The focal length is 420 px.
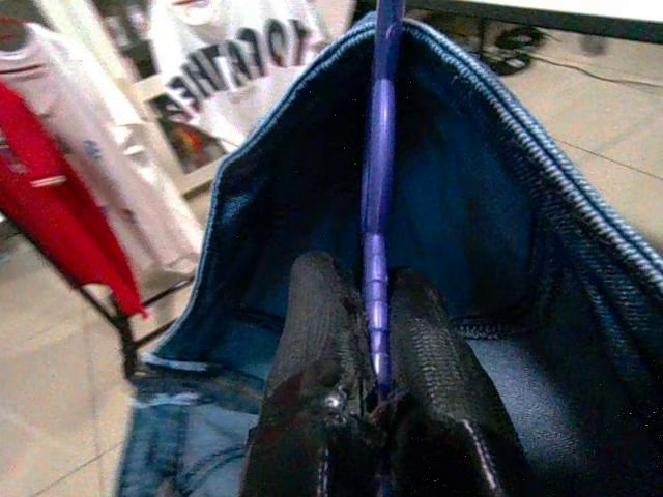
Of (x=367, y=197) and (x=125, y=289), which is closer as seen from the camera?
(x=367, y=197)

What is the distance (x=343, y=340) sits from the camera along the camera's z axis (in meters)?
0.065

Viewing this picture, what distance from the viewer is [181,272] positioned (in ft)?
3.392

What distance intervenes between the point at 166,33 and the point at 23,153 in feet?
1.237

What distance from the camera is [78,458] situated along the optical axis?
37.05 inches

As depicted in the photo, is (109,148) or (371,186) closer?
(371,186)

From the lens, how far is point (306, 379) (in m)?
0.060

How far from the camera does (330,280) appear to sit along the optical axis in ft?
0.262

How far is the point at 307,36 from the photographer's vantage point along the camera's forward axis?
33.15 inches

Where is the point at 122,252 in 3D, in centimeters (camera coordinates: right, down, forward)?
(-45.0, 1.9, 91.3)

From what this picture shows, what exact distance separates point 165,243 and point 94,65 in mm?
394

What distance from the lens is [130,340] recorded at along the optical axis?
3.619 feet

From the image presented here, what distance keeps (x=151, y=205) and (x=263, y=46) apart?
0.411 meters

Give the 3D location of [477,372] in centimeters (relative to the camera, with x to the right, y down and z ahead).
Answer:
(2.3, 1.9, 6.3)

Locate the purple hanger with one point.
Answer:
(377, 186)

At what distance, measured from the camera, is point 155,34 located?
34.82 inches

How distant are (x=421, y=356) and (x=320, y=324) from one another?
17 mm

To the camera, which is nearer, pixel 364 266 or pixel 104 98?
pixel 364 266
